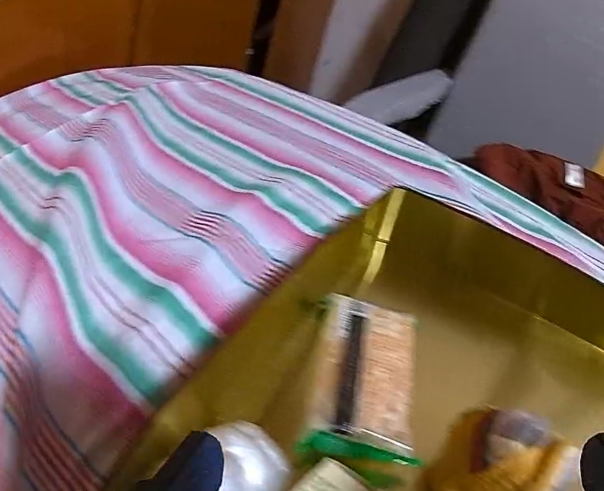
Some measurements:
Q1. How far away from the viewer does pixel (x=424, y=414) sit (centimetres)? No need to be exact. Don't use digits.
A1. Twenty-one centimetres.

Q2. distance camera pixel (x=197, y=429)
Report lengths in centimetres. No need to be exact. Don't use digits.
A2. Seventeen centimetres.

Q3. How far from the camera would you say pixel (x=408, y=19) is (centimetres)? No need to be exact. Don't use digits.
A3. One hundred centimetres.

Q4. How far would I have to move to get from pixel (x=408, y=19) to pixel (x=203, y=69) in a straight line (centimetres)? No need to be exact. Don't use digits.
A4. Sixty-six centimetres.

